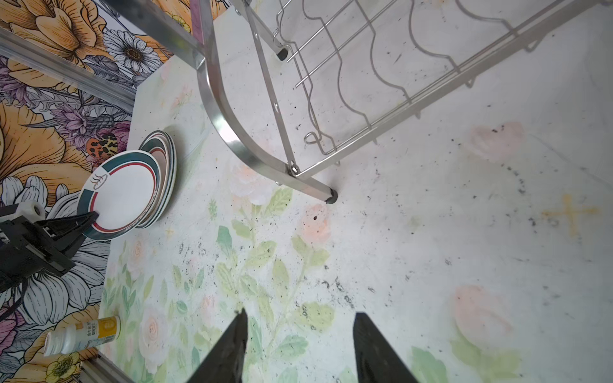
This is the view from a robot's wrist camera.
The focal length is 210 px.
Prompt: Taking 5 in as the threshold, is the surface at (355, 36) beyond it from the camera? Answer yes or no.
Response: yes

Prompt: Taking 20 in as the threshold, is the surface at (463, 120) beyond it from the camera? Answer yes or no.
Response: no

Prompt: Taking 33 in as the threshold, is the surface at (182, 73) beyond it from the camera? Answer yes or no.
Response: no

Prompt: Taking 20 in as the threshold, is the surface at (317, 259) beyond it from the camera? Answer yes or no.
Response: no

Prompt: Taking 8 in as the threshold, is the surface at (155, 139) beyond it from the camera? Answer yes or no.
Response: yes

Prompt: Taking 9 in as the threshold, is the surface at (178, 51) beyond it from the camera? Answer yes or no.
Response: no

